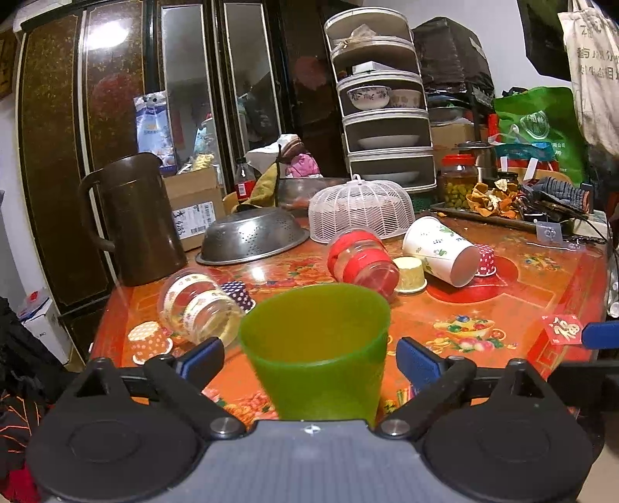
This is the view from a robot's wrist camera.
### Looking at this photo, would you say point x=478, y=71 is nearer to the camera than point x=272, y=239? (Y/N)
N

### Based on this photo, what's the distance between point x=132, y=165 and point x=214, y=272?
About 26.3 cm

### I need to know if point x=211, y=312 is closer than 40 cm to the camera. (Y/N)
Y

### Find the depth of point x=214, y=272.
About 47.4 cm

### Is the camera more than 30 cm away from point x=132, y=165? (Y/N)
Y

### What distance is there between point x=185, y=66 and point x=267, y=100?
About 41.2 cm

